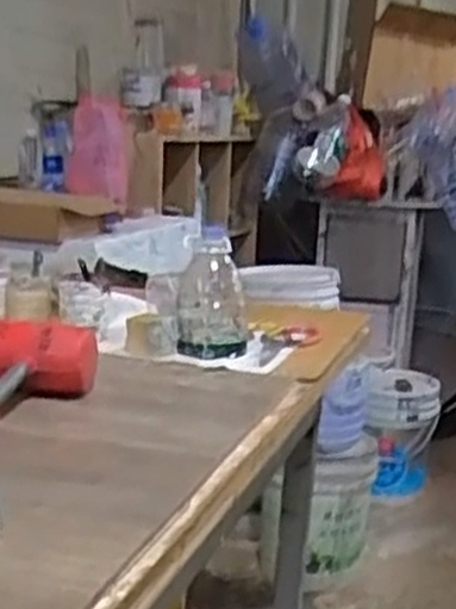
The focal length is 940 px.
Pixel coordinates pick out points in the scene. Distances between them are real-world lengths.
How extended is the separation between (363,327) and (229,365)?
37.5 cm

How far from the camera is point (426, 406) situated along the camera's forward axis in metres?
2.87

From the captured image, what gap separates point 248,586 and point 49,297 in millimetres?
1277

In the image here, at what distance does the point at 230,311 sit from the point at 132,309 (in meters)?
0.24

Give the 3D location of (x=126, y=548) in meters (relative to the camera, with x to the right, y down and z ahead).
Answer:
(-0.073, 0.176, 0.666)

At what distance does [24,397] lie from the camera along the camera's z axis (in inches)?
40.18

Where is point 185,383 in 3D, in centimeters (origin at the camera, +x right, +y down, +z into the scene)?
(-5.2, 9.5, 113.4)

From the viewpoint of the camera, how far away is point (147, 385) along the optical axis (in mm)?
1099

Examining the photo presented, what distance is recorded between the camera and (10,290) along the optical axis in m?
1.38

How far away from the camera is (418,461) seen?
286.3cm

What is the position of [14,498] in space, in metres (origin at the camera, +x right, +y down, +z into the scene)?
(-0.169, 0.153, 0.731)

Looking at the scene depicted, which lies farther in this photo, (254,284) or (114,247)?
(254,284)

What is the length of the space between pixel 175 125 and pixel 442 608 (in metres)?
1.57

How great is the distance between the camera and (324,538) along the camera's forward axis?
2.24 meters

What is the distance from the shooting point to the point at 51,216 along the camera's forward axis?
2.04 meters

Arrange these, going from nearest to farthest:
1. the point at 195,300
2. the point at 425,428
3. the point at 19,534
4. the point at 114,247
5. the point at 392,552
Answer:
the point at 19,534, the point at 195,300, the point at 114,247, the point at 392,552, the point at 425,428

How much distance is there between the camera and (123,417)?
0.97 m

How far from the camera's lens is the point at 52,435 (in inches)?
36.02

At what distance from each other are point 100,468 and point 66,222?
4.354ft

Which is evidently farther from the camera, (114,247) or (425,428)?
(425,428)

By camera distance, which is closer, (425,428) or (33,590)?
(33,590)

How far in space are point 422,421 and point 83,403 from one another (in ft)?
6.52

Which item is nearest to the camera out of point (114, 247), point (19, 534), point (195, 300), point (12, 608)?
point (12, 608)
